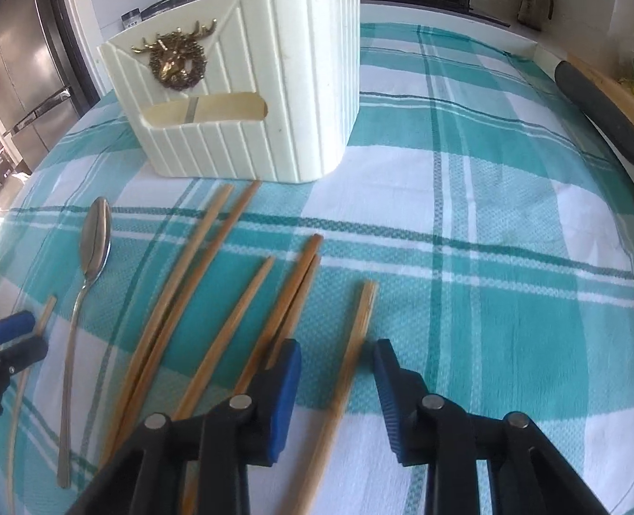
depth reading for the surface at x=312, y=39: 106 millimeters
the surface at x=312, y=39–the surface at x=275, y=350 distance: 145 millimeters
distance camera to the surface at x=521, y=371: 106 millimeters
viewer distance to the surface at x=490, y=276: 135 millimeters
additional distance the surface at x=186, y=287 beyond the surface at x=328, y=379: 28 millimeters
estimated 3D distance, the surface at x=490, y=276 to the surface at x=328, y=379: 100 millimeters
the surface at x=275, y=350 depth estimate: 124 millimeters
